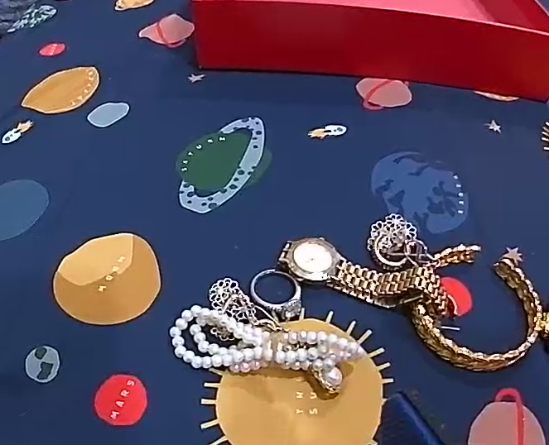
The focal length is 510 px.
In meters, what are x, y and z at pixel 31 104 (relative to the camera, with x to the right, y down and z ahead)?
(-0.150, -0.077, 0.288)

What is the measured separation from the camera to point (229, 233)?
0.733ft

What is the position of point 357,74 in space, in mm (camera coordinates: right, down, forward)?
(54, -91, 307)

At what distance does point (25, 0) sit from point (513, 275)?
0.535 m

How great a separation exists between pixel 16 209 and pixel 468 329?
216 millimetres

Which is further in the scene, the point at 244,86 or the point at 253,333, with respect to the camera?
the point at 244,86

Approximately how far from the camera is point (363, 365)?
185 millimetres

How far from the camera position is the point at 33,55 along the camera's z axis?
33.9cm

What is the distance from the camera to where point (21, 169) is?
9.78 inches

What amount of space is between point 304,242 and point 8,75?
252mm

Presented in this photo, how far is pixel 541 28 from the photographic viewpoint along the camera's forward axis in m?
0.308

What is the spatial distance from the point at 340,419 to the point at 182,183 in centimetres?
13.4

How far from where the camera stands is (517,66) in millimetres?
290

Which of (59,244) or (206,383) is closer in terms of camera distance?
(206,383)

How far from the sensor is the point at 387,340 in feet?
0.633

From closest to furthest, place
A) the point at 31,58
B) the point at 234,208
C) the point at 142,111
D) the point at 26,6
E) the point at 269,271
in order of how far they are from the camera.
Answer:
the point at 269,271 < the point at 234,208 < the point at 142,111 < the point at 31,58 < the point at 26,6

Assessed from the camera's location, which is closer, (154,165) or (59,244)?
(59,244)

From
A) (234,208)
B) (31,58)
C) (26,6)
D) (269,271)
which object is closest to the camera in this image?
(269,271)

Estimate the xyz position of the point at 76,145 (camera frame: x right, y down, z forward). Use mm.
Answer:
(-107, -43, 262)

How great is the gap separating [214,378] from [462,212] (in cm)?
14.4

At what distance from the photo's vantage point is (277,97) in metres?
0.294

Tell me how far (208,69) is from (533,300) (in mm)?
231

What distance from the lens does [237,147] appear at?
0.263m
